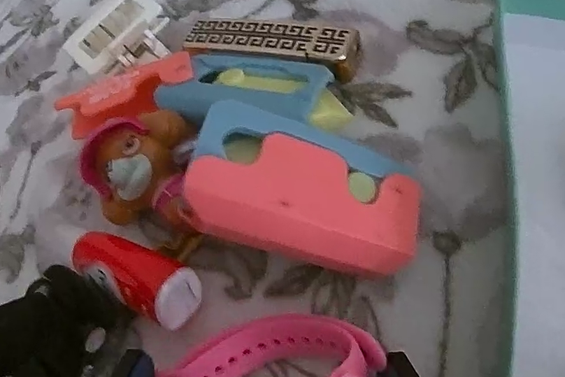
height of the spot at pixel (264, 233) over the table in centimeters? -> approximately 3.7 centimetres
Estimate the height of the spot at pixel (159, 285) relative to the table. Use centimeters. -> approximately 2.5 centimetres
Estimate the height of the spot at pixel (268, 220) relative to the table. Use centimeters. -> approximately 3.8 centimetres
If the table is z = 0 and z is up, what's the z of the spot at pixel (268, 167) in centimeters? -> approximately 4.0 centimetres
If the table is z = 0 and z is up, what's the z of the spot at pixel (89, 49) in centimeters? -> approximately 2.4 centimetres
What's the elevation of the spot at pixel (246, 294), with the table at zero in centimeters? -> approximately 0.0 centimetres
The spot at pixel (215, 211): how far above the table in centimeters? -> approximately 4.5 centimetres
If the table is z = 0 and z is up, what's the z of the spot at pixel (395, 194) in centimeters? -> approximately 1.8 centimetres
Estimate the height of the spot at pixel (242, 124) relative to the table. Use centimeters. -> approximately 4.3 centimetres
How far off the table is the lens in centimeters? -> approximately 13.9 centimetres
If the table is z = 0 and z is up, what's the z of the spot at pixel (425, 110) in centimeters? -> approximately 0.0 centimetres
